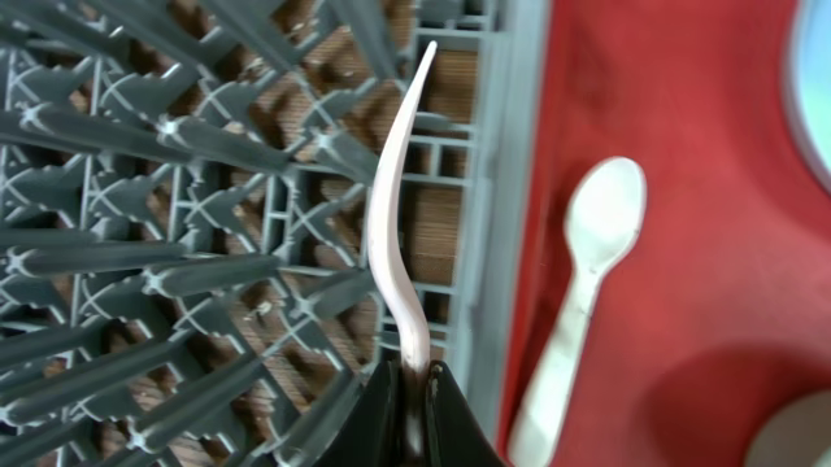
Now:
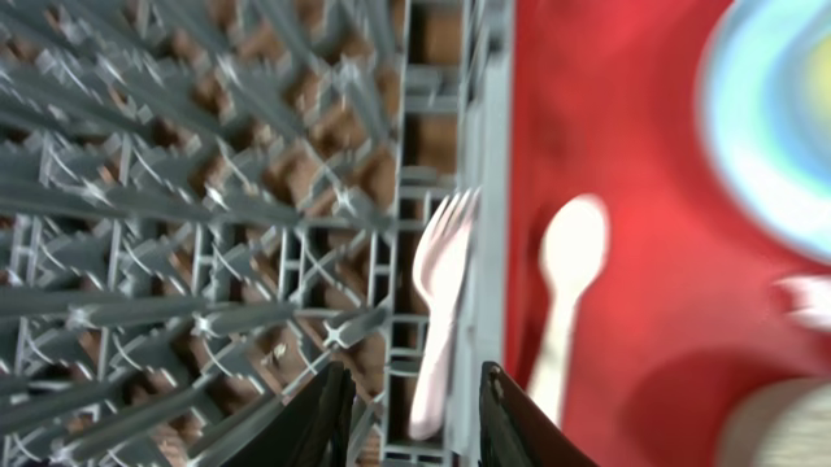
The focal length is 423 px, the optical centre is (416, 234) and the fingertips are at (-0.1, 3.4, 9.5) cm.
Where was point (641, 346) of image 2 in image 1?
[672, 334]
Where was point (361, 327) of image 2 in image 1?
[347, 294]
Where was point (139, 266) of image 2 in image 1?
[108, 207]
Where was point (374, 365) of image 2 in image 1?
[365, 332]
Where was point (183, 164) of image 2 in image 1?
[158, 93]
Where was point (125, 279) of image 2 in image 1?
[98, 220]
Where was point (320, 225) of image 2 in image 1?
[311, 172]
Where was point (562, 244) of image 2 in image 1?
[591, 212]
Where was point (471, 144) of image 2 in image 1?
[492, 89]
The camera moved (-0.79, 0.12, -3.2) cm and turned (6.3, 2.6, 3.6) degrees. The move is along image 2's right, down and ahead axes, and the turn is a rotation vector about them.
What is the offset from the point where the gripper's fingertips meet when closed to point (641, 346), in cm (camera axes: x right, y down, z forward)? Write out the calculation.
Match in image 1: (672, 334)
Lens distortion: small
Without the rotation = (672, 334) rotated by (-6.3, -2.6, -3.6) degrees = (661, 365)
Parallax in x = 661 − 641 = 20 px
Pixels from centre = 661 − 416 = 245 px
Depth = (focal length × move right − pixels from centre × move ahead) / parallax = (423 × (-0.79) − 245 × (-3.2)) / 20 = (-334.17 − (-784)) / 20 = 449.83 / 20 = 22.5 cm
Right of the camera = (x − centre x) × depth / focal length = (641 − 416) × 22.5 / 423 = 12.0 cm
Down from the camera = (y − centre y) × depth / focal length = (346 − 234) × 22.5 / 423 = 6.0 cm
Offset = (right, down, depth) − fingertips = (12.0, 6.0, 22.5) − (-0.1, 3.4, 9.5) = (12.1, 2.6, 13.0) cm
Would closing now pinch that exact spot? no
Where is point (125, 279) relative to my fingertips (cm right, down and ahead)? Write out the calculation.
Match in image 1: (98, 220)
Lens distortion: small
Without the rotation = (98, 220) rotated by (-6.3, -2.6, -3.6) degrees = (66, 288)
Parallax in x = 66 − 125 = -59 px
Pixels from centre = 66 − 416 = -350 px
Depth = (focal length × move right − pixels from centre × move ahead) / parallax = (423 × (-0.79) − (-350) × (-3.2)) / (-59) = (-334.17 − 1120) / (-59) = -1454.17 / (-59) = 24.6 cm
Right of the camera ≈ -17.2 cm
Down from the camera ≈ 2.6 cm
Offset = (right, down, depth) − fingertips = (-17.2, 2.6, 24.6) − (-0.1, 3.4, 9.5) = (-17.1, -0.8, 15.1) cm
Would closing now pinch that exact spot? no
